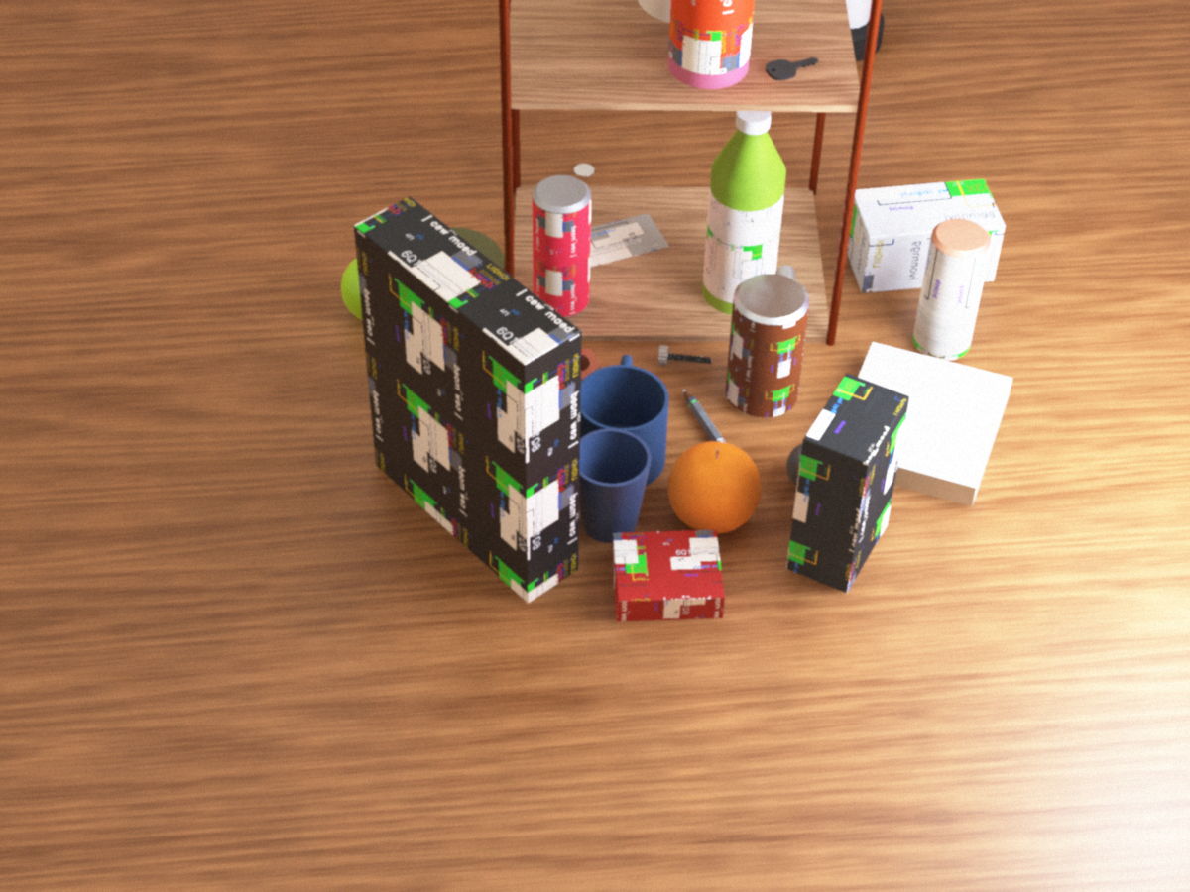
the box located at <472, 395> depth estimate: 156 centimeters
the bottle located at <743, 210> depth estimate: 181 centimeters
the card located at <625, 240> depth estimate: 198 centimeters
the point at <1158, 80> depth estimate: 218 centimeters
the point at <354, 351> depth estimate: 187 centimeters
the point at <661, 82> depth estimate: 171 centimeters
